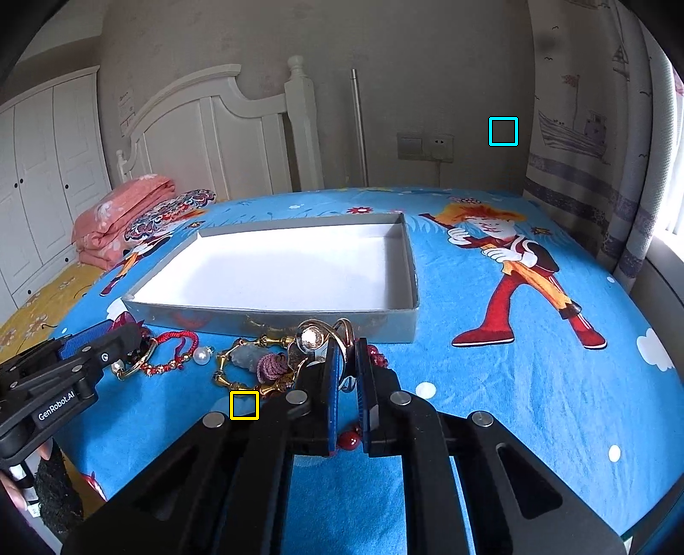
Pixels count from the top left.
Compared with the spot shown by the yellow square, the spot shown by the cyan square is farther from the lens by 43.5 cm.
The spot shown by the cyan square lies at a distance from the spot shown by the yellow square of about 87.0 cm.
